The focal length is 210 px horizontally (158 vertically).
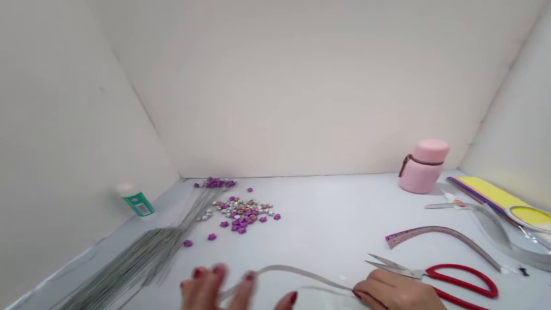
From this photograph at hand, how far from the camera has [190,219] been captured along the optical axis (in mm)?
422

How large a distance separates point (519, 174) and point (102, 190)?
0.885 m

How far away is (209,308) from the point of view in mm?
135

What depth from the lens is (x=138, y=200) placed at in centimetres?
42.0

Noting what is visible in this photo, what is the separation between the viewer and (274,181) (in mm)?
565

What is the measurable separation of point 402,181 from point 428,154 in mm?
111

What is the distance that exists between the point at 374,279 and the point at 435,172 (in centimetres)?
35.6

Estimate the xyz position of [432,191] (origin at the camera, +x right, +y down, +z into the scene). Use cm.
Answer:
(38.8, 12.2, 44.2)

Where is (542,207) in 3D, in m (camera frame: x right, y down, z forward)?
(0.590, 0.153, 0.350)

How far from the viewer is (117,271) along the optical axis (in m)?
0.318

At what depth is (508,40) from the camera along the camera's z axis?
0.420 m

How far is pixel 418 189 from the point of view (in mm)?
439

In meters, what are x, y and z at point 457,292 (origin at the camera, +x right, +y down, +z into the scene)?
(0.245, 0.248, 0.212)

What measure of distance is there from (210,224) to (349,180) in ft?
1.201

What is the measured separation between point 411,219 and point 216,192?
44.4cm

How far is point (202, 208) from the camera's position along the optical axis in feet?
1.493

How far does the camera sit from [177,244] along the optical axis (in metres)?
0.362
